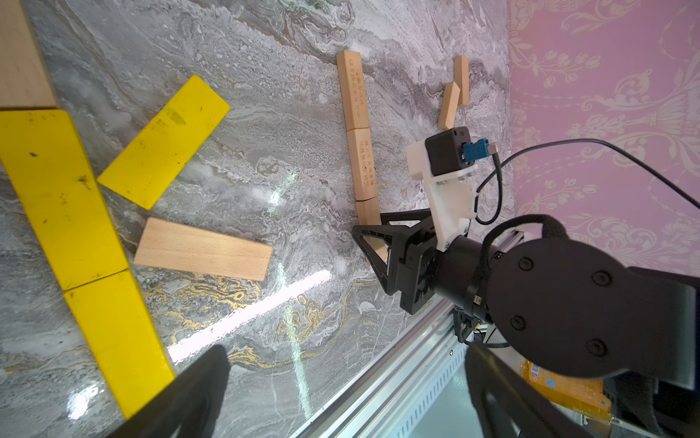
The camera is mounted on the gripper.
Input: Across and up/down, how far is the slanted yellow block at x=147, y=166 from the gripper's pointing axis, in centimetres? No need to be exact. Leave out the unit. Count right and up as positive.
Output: (-13, 4)
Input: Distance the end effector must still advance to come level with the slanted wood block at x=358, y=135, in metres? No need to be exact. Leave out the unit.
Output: 0.22
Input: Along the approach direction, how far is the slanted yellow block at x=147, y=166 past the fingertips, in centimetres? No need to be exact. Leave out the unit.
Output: 9
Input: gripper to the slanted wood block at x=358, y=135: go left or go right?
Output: right
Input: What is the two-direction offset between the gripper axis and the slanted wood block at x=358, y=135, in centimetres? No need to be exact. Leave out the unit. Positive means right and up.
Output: (1, 4)
